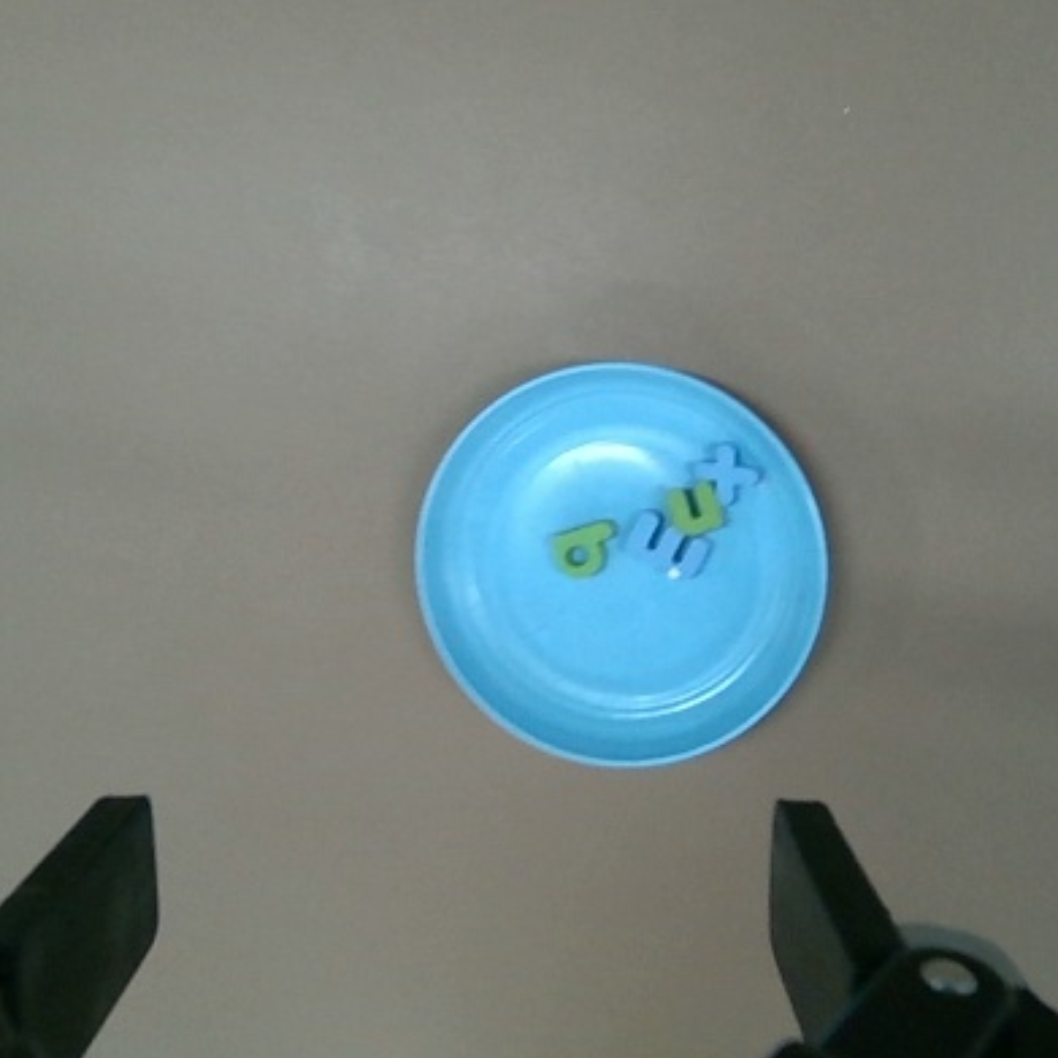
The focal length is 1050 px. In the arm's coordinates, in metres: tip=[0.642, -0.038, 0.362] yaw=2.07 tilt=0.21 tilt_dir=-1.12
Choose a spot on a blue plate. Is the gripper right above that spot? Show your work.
Blue plate: at (618, 531)
Spot straight below the gripper: (658, 531)
Error right in the image: about -0.020 m
Error up in the image: about -0.001 m
Image right, in the arm's axes = (cos(yaw), sin(yaw)) = (cos(2.07), sin(2.07)) = (-0.479, 0.878)
Image up, in the arm's axes = (-sin(yaw), cos(yaw)) = (-0.878, -0.479)
Move = error right * image right + error up * image up = -0.020 * (-0.479, 0.878) + (-0.001) * (-0.878, -0.479) = (0.010, -0.017) m
Target = tip + move = (0.642, -0.038) + (0.010, -0.017) = (0.652, -0.055) m
Distance to move = sqrt(0.010^2 + (-0.017)^2) = 0.01972 m
Lined up (within 0.02 m)? 0.01972 < 0.02, so yes
